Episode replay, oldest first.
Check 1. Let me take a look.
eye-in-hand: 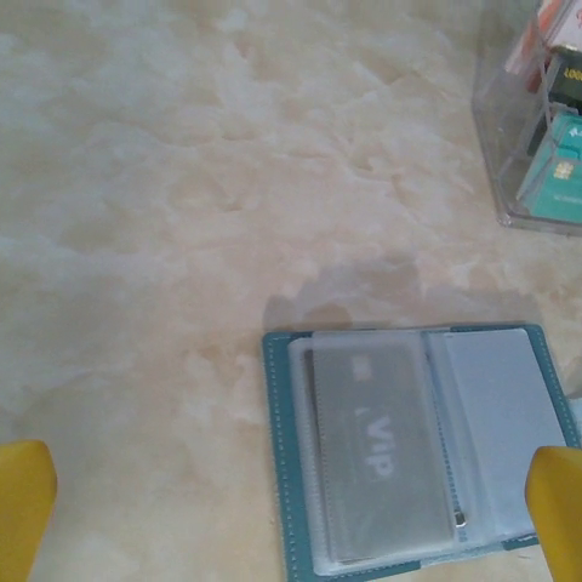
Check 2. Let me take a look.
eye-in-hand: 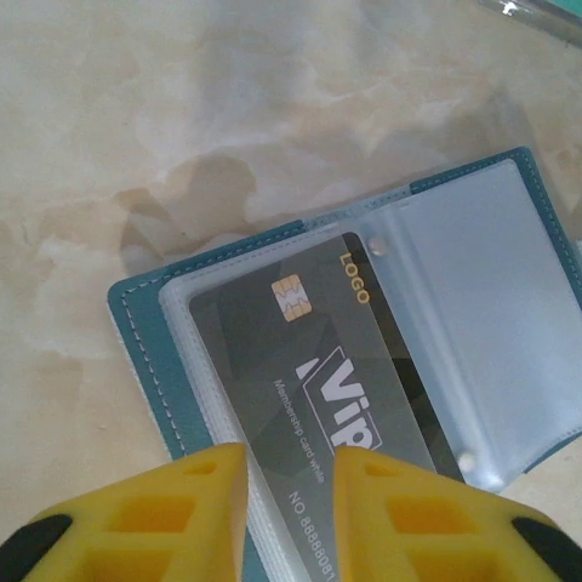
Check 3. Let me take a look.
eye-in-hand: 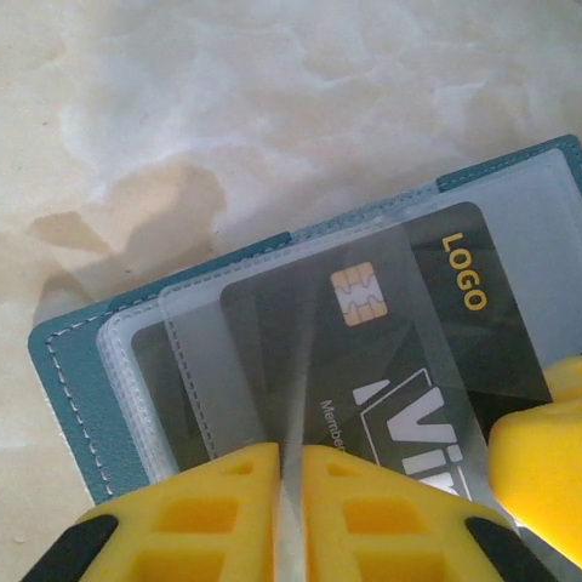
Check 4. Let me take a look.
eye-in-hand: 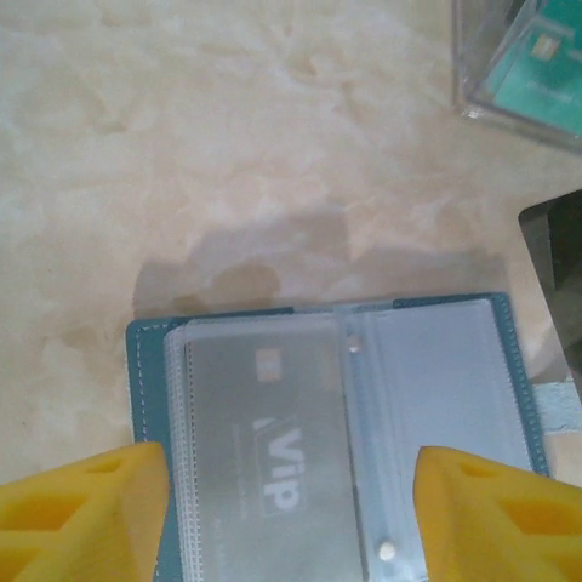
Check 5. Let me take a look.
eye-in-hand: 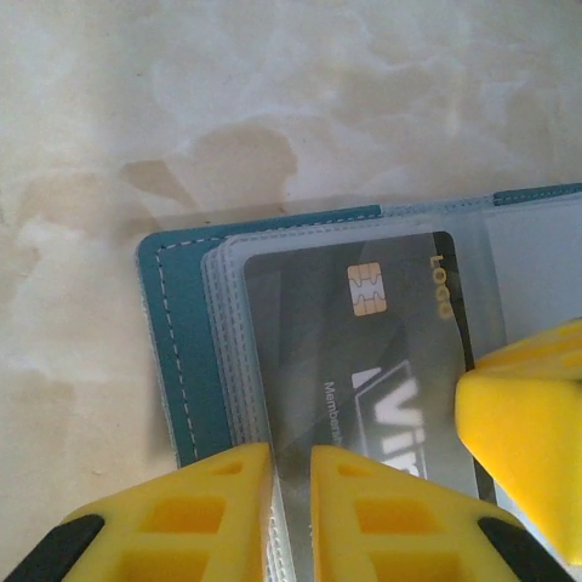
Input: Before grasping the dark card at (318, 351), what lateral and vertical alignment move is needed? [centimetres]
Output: right by 0.6 / up by 1.8
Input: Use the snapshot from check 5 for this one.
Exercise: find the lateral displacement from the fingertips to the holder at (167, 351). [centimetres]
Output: left by 2.4
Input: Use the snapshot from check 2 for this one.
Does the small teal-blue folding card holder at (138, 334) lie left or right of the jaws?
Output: left
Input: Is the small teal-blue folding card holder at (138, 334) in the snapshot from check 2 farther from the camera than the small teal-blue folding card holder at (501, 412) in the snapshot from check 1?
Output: No
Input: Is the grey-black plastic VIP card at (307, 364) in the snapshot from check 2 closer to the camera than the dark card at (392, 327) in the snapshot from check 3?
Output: No
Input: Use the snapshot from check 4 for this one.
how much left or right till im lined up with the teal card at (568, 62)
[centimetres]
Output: right by 12.7
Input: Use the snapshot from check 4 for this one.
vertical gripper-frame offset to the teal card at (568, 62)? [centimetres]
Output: up by 7.3
